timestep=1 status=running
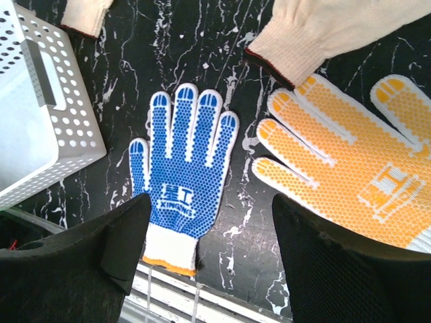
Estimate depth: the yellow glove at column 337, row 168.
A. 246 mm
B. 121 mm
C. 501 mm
A

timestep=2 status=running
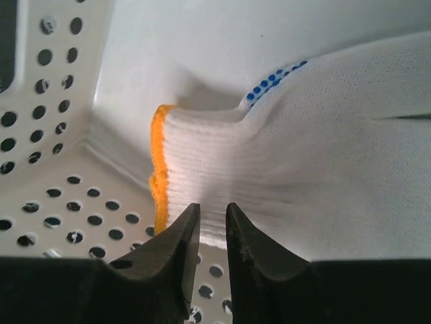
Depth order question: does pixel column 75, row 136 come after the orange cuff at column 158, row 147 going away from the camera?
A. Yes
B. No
A

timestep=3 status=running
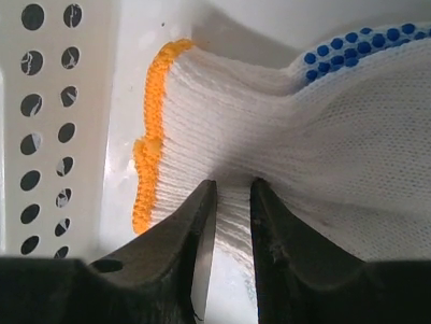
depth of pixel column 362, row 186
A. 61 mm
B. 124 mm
B

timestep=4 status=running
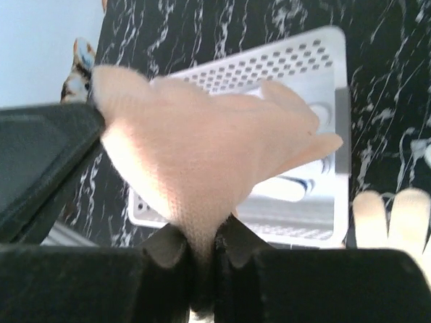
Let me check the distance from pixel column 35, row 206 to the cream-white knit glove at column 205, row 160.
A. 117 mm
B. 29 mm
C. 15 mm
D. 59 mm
D

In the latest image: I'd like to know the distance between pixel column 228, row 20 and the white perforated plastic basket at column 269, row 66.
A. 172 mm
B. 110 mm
A

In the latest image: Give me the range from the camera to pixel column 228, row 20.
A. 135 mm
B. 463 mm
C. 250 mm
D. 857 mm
B

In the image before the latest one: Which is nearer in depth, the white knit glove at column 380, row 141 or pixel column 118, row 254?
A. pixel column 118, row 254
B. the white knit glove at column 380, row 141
A

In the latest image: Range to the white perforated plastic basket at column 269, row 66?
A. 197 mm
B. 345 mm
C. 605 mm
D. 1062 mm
B

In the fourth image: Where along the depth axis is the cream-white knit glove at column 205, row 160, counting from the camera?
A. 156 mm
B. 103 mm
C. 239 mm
B

